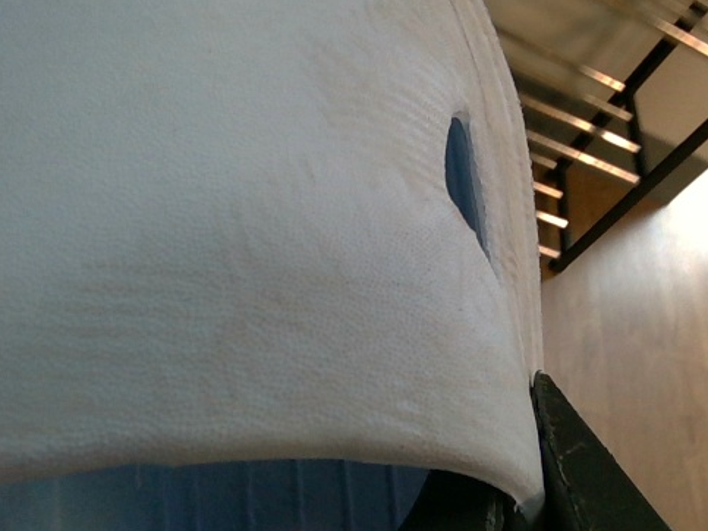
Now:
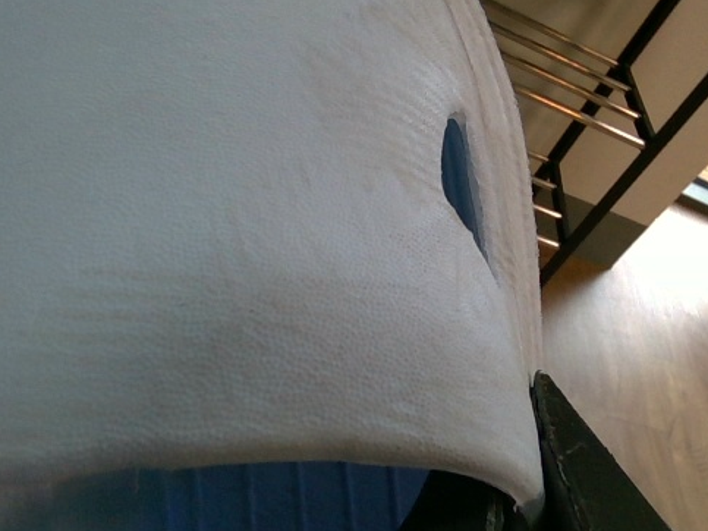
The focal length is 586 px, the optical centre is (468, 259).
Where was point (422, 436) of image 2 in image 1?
moved
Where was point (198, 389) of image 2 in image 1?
moved
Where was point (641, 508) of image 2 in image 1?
on the gripper
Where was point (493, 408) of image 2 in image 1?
on the gripper
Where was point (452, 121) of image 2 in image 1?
moved
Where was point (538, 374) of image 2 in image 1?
on the gripper
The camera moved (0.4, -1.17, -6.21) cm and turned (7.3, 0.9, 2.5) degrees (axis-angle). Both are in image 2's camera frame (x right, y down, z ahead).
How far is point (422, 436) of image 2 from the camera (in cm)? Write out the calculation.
In image 1: it moved, so can't triangulate
Estimated depth ≈ 6.2 cm
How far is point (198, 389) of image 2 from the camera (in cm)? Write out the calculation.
In image 1: it moved, so can't triangulate
Estimated depth ≈ 5.8 cm
